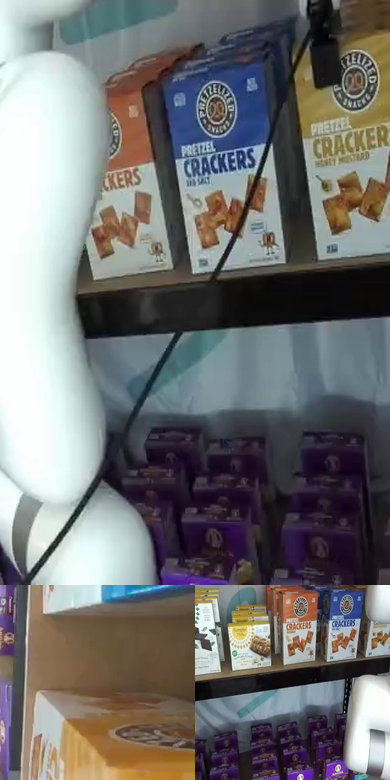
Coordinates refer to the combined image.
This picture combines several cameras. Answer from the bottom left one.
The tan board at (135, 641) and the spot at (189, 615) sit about 1.5 inches from each other.
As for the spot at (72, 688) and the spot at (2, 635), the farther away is the spot at (2, 635).
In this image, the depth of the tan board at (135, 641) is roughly 13.6 inches.
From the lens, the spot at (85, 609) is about 10.1 inches away.
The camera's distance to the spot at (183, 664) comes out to 14.0 inches.
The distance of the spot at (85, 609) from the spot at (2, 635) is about 20.8 inches.
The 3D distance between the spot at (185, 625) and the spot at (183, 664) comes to 1.0 inches.
